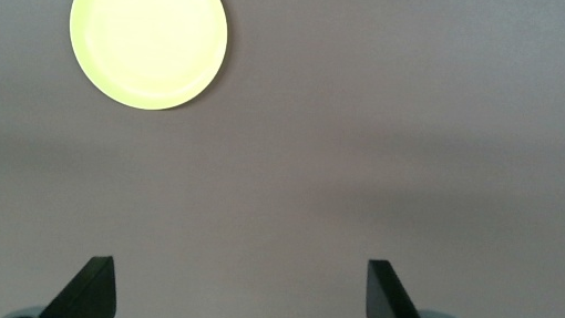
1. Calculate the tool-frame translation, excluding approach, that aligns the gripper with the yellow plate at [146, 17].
left by 13.8cm, up by 13.2cm
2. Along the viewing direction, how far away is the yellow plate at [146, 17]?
51.0cm
